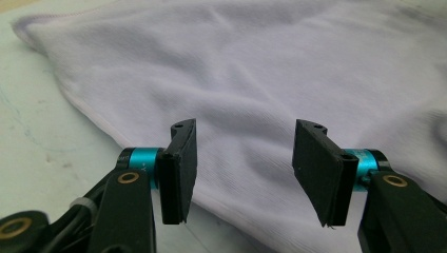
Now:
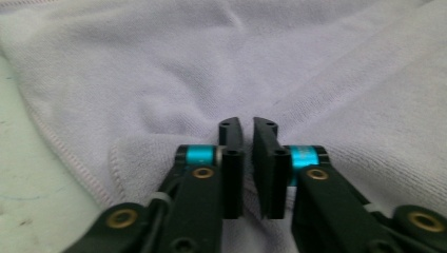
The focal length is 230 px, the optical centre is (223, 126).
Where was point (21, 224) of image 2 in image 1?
[64, 166]
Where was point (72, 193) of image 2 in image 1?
[99, 146]
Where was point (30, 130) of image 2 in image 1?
[64, 105]
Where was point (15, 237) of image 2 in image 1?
[61, 175]
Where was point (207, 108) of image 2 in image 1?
[199, 85]
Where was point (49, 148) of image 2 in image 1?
[79, 117]
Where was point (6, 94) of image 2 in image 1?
[44, 82]
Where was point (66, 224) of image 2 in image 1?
[97, 165]
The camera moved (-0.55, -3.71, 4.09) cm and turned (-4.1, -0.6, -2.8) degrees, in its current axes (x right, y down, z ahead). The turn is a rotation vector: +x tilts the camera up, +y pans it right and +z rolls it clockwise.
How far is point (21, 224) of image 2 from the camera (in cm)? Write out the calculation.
Same point in image 1: (64, 166)
Lens distortion: small
Corrected for the turn = (64, 166) rotated by (4.1, 0.6, 2.8) degrees = (68, 141)
Parallax in y = 141 - 224 = -83 px
Pixels from centre = 141 - 126 = 15 px
Depth = (focal length · move down - pixels from centre · move ahead) / parallax = (230 · (-3.71) - 15 · 4.09) / (-83) = (-853.3 - 61.35) / (-83) = -914.65 / (-83) = 11.0 cm
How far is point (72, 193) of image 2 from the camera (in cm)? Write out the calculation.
Same point in image 1: (99, 146)
Lens distortion: small
Corrected for the turn = (99, 146) rotated by (4.1, 0.6, 2.8) degrees = (102, 123)
Parallax in y = 123 - 193 = -70 px
Pixels from centre = 123 - 126 = -3 px
Depth = (focal length · move down - pixels from centre · move ahead) / parallax = (230 · (-3.71) - (-3) · 4.09) / (-70) = (-853.3 - (-12.27)) / (-70) = -841.03 / (-70) = 12.0 cm
